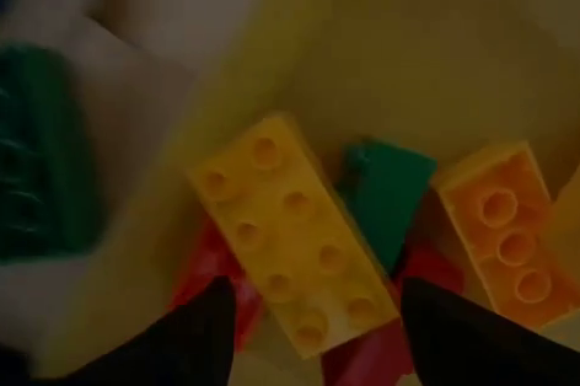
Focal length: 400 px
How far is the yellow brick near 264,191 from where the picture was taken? 10.7 cm
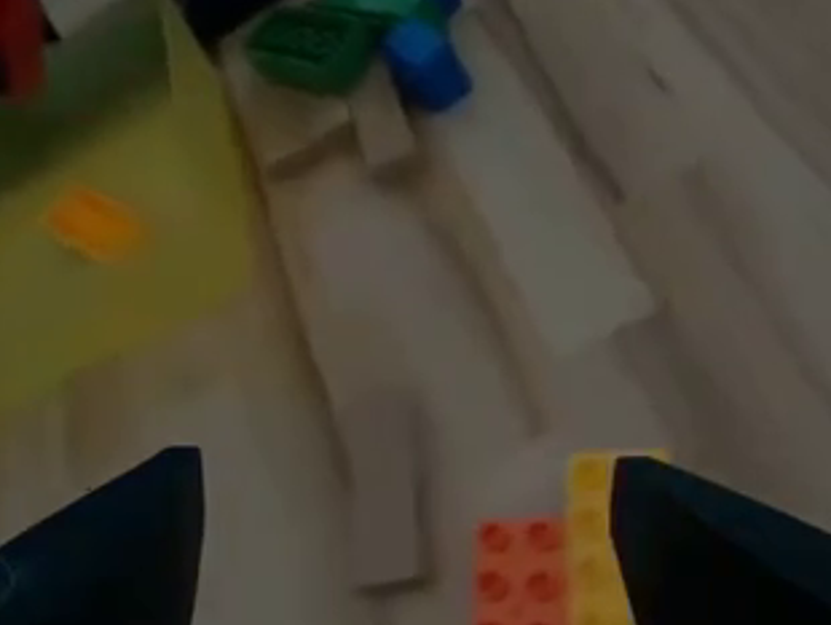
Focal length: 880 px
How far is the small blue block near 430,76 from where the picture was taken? 40.4 cm
